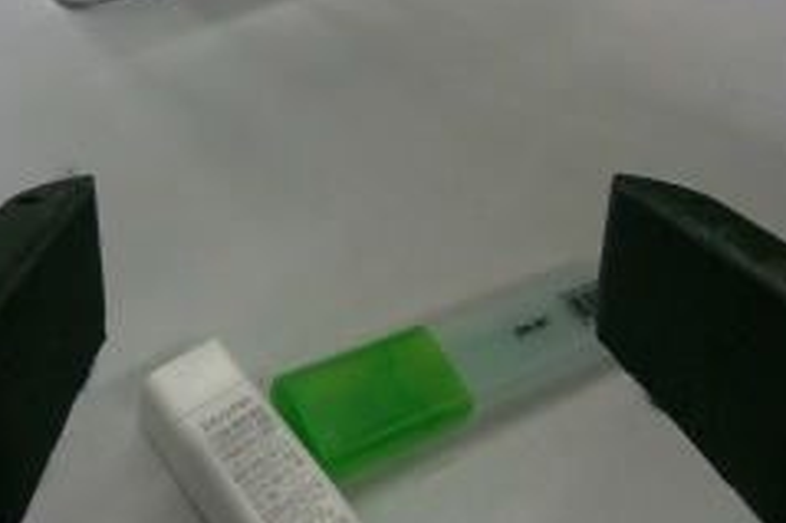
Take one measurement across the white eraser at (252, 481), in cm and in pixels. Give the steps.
Real size ≈ 2.3 cm
Opposite edges: (206, 517), (302, 442)
Apparent size = √((302 − 206)² + (517 − 442)²) = 122 px
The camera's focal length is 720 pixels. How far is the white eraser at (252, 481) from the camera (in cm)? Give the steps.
Depth = focal length × real size / apparent size = 720 × 2.3 / 122 = 13.6 cm
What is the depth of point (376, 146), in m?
0.237
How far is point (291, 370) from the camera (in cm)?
17.2
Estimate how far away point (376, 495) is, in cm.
15.6
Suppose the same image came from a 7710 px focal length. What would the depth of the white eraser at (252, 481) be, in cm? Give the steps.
Depth = focal length × real size / apparent size = 7710 × 2.3 / 122 = 145.4 cm
